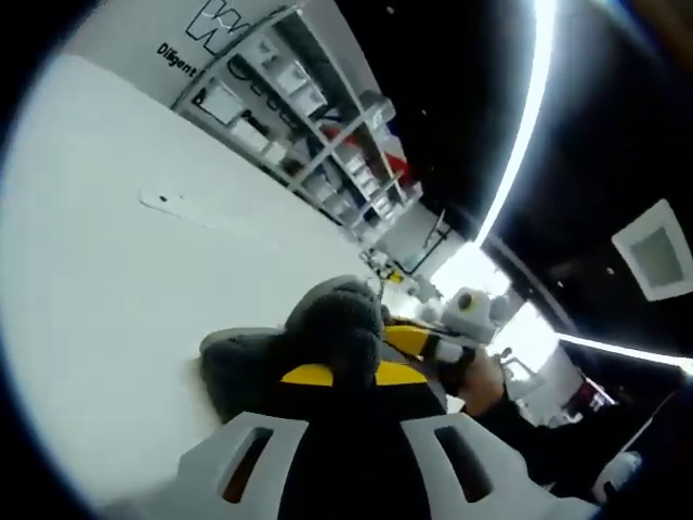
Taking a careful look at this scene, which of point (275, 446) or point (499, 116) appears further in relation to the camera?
point (499, 116)

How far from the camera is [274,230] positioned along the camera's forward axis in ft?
1.378

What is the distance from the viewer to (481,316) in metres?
0.244

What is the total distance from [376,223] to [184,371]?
197.99 inches

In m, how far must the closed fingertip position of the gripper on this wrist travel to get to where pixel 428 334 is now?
0.132

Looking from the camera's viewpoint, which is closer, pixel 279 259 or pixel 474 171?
pixel 279 259

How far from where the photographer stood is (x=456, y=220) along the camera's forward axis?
5.237 metres

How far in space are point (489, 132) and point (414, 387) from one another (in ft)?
10.221

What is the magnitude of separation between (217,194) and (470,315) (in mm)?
415

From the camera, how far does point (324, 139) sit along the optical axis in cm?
216.8

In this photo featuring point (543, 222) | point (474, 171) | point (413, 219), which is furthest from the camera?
point (413, 219)

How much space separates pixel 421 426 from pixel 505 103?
2.742m

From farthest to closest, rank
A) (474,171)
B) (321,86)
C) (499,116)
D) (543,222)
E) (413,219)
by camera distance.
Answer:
(413,219) → (474,171) → (543,222) → (321,86) → (499,116)

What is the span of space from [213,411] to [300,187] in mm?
2668

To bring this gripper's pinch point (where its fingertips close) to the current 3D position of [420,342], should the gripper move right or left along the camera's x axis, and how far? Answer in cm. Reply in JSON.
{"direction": "right", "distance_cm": 7.6}

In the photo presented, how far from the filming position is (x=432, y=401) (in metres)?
0.067

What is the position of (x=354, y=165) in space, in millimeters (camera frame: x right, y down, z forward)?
(53, -1252, 2867)

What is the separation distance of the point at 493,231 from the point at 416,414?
208.67 inches

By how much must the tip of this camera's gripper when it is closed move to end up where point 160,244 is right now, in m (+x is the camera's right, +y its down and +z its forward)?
(-0.155, -0.063, 0.017)

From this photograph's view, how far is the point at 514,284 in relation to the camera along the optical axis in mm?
4748

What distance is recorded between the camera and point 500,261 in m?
5.037

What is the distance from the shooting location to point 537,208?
2458 millimetres

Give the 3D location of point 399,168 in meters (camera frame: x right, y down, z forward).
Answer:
(1.039, -1.955, 4.580)

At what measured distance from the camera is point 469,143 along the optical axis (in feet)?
8.633

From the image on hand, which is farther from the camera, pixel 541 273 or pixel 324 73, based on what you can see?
pixel 541 273

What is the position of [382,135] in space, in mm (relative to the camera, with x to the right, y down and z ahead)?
(432, -1659, 2744)

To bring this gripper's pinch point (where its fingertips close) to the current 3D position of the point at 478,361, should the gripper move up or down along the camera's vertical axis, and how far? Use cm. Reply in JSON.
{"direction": "down", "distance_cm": 8.0}
